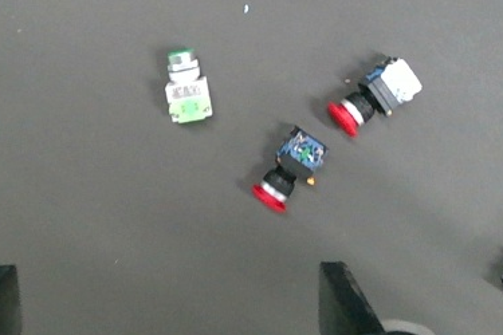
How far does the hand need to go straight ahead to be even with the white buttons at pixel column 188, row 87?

300 millimeters

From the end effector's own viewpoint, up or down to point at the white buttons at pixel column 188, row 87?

up

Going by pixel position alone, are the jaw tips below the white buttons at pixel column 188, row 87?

yes

